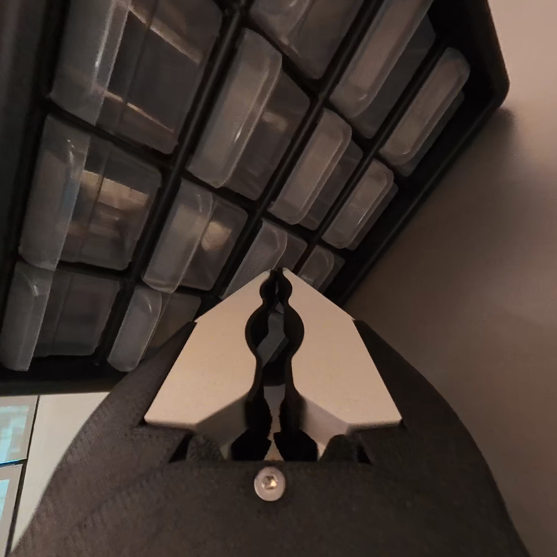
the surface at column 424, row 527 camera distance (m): 0.042
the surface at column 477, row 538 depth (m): 0.041
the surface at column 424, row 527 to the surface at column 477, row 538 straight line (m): 0.008
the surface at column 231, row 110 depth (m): 0.113
